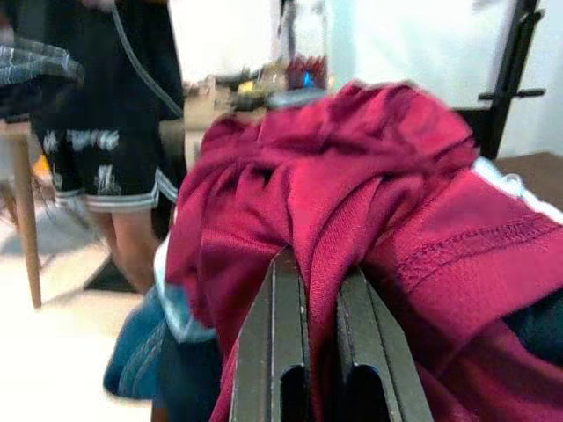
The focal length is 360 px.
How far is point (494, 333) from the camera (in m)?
0.086
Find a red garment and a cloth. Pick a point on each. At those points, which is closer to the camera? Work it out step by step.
Red garment: at (356, 178), depth ≈ 10.3 cm
Cloth: at (108, 167), depth ≈ 87.3 cm
Comparison: 10.3 < 87.3
Closer: red garment
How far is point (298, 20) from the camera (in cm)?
107.5
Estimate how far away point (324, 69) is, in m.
0.984
